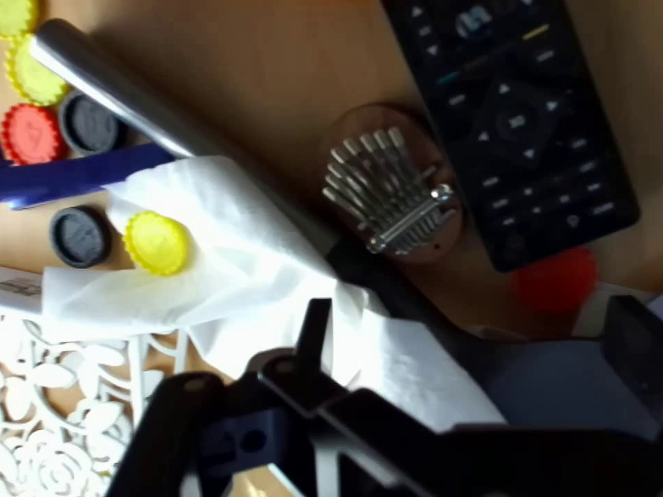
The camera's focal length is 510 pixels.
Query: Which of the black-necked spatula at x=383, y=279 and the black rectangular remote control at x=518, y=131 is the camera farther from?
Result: the black-necked spatula
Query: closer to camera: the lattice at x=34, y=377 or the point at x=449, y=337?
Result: the point at x=449, y=337
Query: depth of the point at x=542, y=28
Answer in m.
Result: ~0.164 metres
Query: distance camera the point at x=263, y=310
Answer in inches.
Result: ~9.2 inches
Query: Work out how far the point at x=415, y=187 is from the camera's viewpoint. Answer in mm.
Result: ~196 millimetres
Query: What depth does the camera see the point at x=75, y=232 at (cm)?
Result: ~27.0 centimetres
